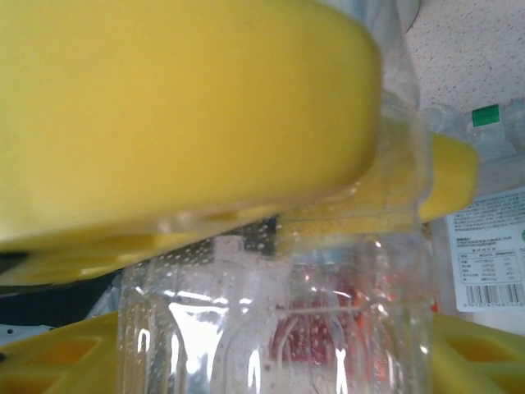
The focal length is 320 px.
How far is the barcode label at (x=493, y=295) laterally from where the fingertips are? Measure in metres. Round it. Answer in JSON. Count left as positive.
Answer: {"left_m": -0.14}
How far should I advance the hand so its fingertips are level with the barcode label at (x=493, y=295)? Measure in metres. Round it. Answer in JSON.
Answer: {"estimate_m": 0.08}
